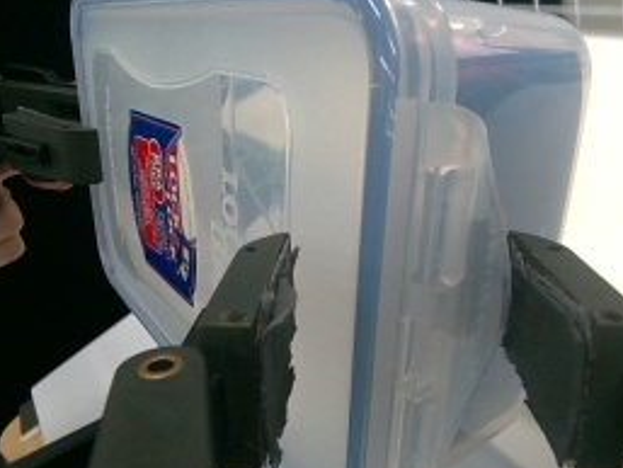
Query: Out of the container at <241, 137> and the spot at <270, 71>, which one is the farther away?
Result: container at <241, 137>
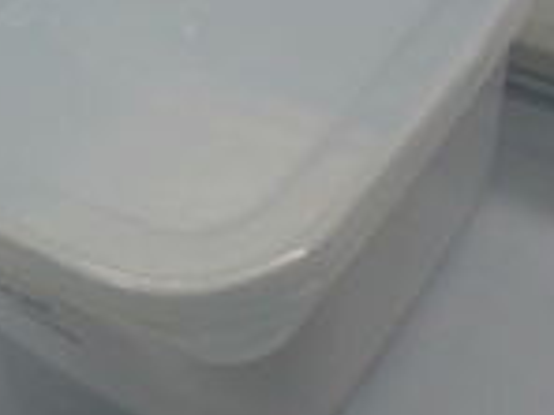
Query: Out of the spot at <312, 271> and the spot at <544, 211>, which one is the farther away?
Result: spot at <544, 211>
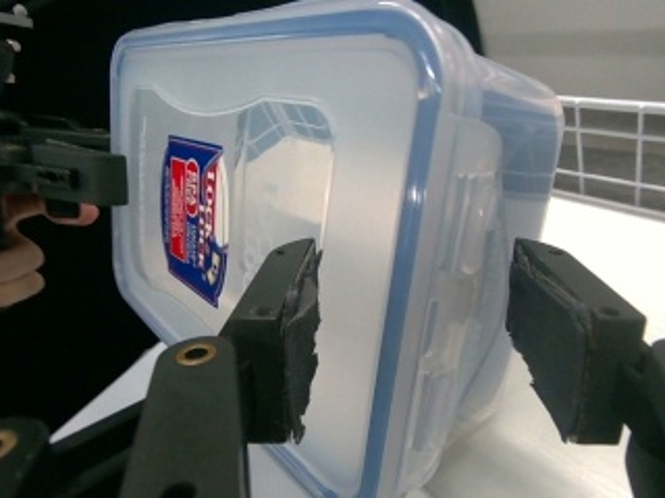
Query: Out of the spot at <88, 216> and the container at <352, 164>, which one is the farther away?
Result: spot at <88, 216>
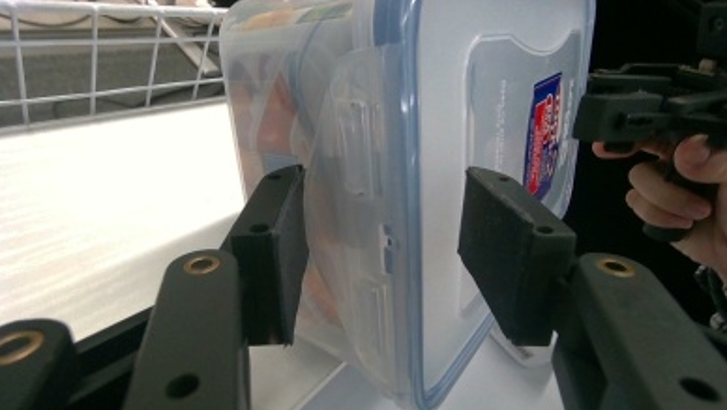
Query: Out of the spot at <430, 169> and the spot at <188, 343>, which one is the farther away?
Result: spot at <430, 169>
